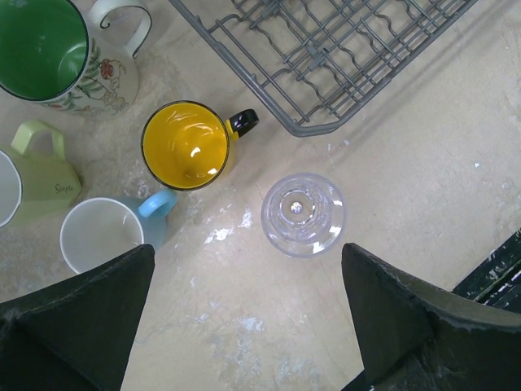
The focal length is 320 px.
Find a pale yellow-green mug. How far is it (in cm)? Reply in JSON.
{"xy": [41, 175], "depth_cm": 31.8}
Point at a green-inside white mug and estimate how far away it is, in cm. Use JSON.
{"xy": [45, 49], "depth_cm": 34.4}
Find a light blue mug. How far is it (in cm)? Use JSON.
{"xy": [102, 236], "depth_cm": 36.8}
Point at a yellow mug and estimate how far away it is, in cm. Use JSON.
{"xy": [187, 145], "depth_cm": 39.2}
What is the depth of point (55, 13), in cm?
30.5
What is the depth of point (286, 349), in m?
0.411
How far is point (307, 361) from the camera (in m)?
0.412
